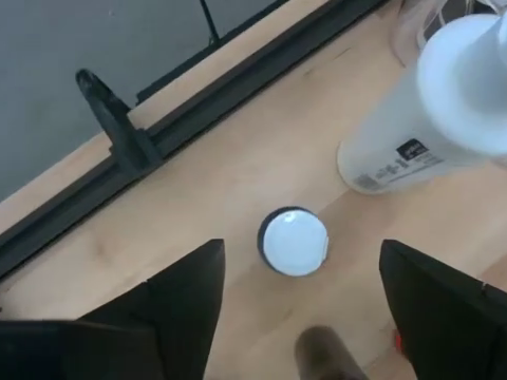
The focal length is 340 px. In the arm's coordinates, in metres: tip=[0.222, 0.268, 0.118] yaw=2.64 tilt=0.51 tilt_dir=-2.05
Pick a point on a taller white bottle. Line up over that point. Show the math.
Taller white bottle: pixel (468, 96)
Going straight down, the gripper lands at: (297, 251)
Gap right in the picture ~ 0.049 m
Gap up in the picture ~ 0.048 m
Picture right, in the arm's axes = (cos(yaw), sin(yaw)) = (cos(2.64), sin(2.64)) = (-0.877, 0.481)
Picture up, in the arm's axes = (-sin(yaw), cos(yaw)) = (-0.481, -0.877)
Move = gap right * picture right + gap up * picture up = 0.049 * (-0.877, 0.481) + 0.048 * (-0.481, -0.877) = (-0.066, -0.019) m
New position = tip + move = (0.222, 0.268) + (-0.066, -0.019) = (0.156, 0.249) m
Distance to move = sqrt((-0.066)**2 + (-0.019)**2) = 0.069 m
Lined up before the move (within 0.02 m)? 0.069 >= 0.02, so no
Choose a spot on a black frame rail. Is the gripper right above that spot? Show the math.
Black frame rail: pixel (152, 138)
Going straight down, the gripper lands at: (297, 251)
Gap right in the picture ~ -0.096 m
Gap up in the picture ~ 0.072 m
Picture right, in the arm's axes = (cos(yaw), sin(yaw)) = (cos(2.64), sin(2.64)) = (-0.877, 0.481)
Picture up, in the arm's axes = (-sin(yaw), cos(yaw)) = (-0.481, -0.877)
Move = gap right * picture right + gap up * picture up = -0.096 * (-0.877, 0.481) + 0.072 * (-0.481, -0.877) = (0.050, -0.109) m
New position = tip + move = (0.222, 0.268) + (0.050, -0.109) = (0.272, 0.159) m
Distance to move = sqrt(0.050**2 + (-0.109)**2) = 0.120 m
Lined up (within 0.02 m)? 0.120 >= 0.02, so no
